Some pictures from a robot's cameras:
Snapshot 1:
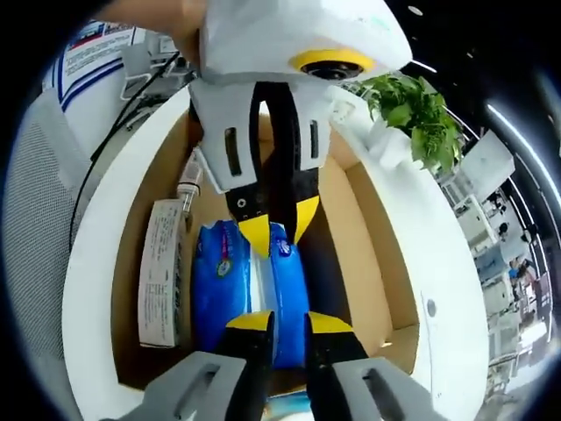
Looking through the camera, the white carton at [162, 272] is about 10.5cm away.
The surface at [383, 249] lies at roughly 24.9cm from the camera.
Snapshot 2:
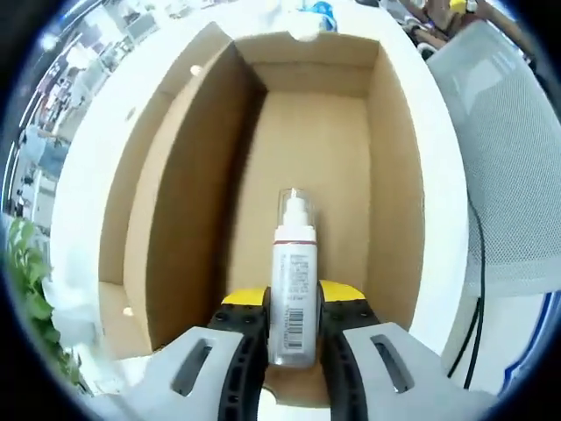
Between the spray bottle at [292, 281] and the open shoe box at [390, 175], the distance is 10.4cm.
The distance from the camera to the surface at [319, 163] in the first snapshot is 11.8cm.
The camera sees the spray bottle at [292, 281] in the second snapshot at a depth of 10.3cm.
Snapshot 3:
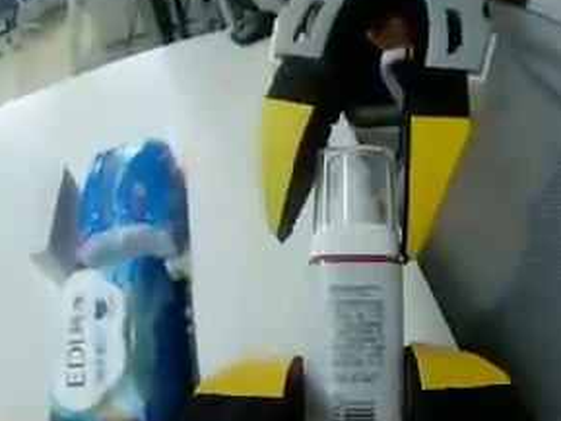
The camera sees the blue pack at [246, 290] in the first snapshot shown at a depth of 12.5cm.
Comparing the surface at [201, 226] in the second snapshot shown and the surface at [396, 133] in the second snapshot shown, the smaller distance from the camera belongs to the surface at [396, 133] in the second snapshot shown.
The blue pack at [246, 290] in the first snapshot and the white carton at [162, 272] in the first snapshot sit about 6.2cm from each other.
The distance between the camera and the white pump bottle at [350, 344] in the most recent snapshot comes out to 10.5cm.
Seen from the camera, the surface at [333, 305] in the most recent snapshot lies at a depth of 11.1cm.
